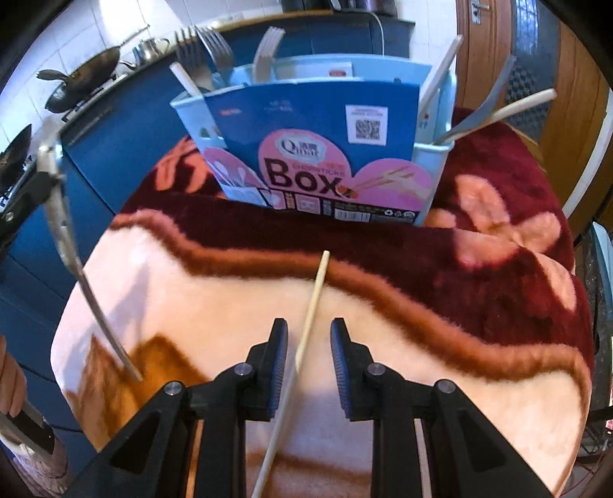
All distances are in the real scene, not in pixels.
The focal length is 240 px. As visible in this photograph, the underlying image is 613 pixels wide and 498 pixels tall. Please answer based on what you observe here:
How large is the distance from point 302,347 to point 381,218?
105 millimetres

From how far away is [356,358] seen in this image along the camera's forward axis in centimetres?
8.8

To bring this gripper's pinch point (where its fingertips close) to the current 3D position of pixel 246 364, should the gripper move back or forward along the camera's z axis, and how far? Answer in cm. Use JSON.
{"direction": "back", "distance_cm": 4.9}

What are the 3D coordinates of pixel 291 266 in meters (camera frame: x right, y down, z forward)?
(-0.010, 0.000, 0.159)

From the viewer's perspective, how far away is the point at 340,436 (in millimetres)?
100

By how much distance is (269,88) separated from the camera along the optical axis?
9.2 centimetres

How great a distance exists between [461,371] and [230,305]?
0.153m

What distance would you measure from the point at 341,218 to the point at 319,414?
5.29 inches

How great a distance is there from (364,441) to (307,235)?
141 millimetres

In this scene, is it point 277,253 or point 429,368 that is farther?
point 277,253

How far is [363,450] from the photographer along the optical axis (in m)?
0.094

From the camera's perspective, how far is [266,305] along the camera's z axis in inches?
5.77

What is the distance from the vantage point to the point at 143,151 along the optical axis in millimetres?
486

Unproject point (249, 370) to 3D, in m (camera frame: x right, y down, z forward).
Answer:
(-0.021, 0.038, 0.077)

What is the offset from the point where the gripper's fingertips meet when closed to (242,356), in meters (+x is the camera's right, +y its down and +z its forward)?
(-0.041, 0.019, 0.003)

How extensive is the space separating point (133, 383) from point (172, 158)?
31.6cm

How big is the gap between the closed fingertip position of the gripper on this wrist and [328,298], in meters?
0.024

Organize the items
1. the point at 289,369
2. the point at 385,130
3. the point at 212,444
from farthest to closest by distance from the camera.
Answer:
the point at 289,369 > the point at 385,130 > the point at 212,444

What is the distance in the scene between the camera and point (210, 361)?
0.133 meters

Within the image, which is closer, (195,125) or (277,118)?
(277,118)

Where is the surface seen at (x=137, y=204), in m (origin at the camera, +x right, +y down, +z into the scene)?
(-0.233, -0.084, 0.253)

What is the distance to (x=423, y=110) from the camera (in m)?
0.115

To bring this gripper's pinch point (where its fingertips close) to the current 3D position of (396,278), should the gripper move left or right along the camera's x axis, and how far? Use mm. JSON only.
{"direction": "right", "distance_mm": 56}

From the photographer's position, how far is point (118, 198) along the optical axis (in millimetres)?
508

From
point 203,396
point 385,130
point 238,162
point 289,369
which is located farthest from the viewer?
point 238,162

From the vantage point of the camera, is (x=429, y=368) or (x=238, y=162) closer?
(x=429, y=368)

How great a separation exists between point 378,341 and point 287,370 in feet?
0.177
